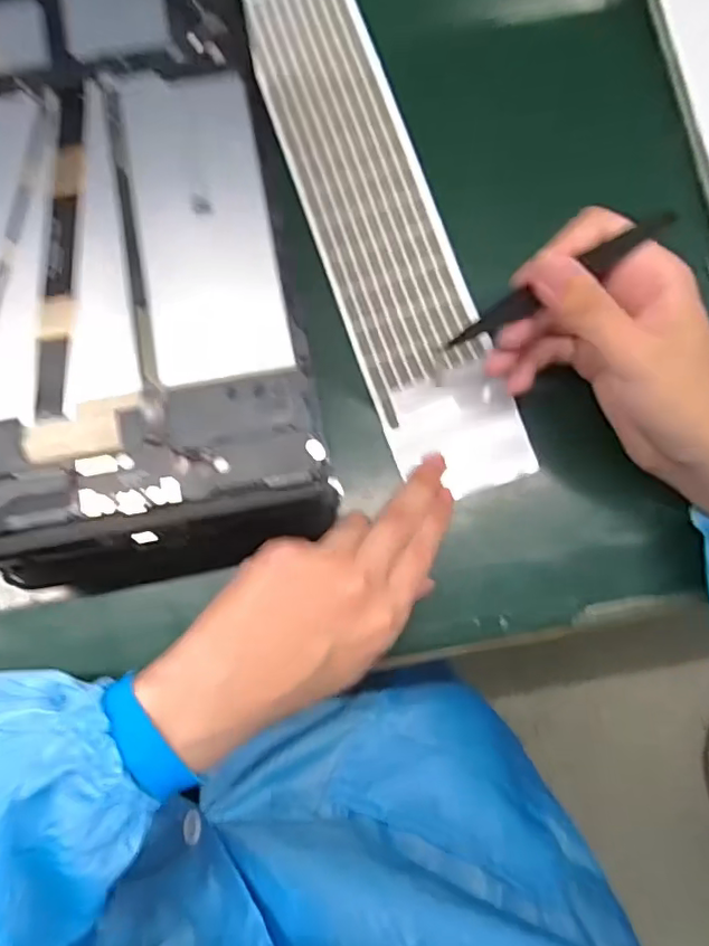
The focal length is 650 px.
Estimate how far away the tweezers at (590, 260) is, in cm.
28.7
